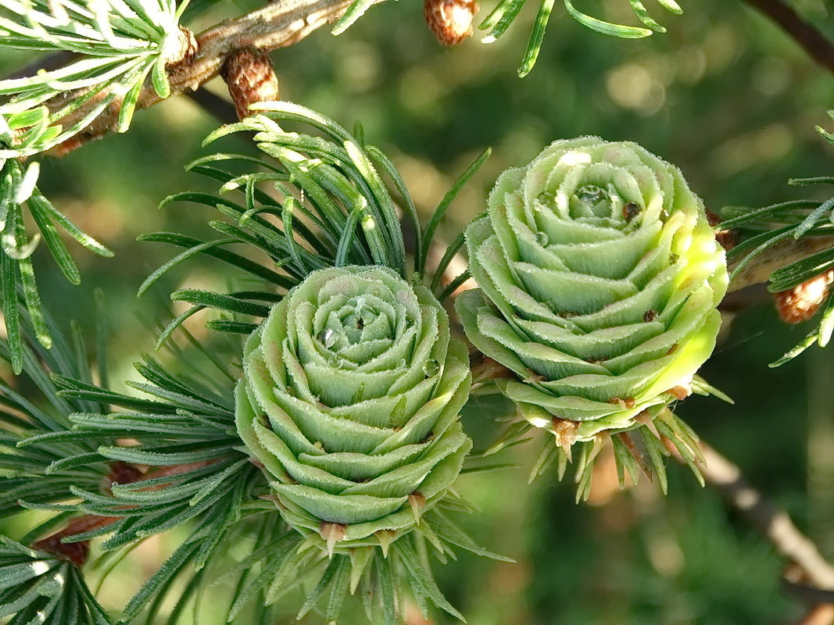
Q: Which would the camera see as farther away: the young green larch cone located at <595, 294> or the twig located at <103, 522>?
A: the twig
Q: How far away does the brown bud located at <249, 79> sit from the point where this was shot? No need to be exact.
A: approximately 12 centimetres
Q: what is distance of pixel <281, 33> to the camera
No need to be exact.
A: approximately 12 centimetres
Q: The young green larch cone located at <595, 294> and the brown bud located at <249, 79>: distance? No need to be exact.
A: approximately 4 centimetres
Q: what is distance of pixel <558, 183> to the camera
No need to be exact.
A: approximately 11 centimetres
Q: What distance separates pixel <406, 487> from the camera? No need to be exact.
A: approximately 11 centimetres
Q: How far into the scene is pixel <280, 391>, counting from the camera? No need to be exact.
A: approximately 10 centimetres
